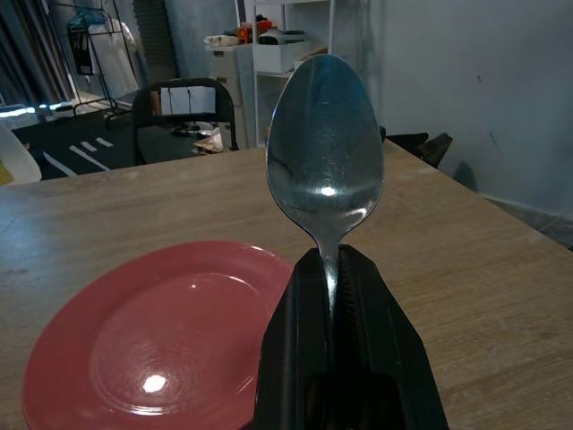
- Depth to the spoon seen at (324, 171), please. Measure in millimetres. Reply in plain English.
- Measured from the camera, the spoon seen at (324, 171) is 120 mm away.
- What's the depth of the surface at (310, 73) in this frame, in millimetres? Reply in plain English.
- The depth of the surface at (310, 73) is 131 mm.
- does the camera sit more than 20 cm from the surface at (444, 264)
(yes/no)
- yes
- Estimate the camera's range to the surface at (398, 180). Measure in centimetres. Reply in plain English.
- The range from the camera to the surface at (398, 180) is 52.0 cm.
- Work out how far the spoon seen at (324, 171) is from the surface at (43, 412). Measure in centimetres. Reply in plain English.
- The segment joining the spoon seen at (324, 171) and the surface at (43, 412) has a length of 24.2 cm.
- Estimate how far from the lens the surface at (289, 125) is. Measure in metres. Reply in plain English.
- The camera sees the surface at (289, 125) at a depth of 0.126 m.
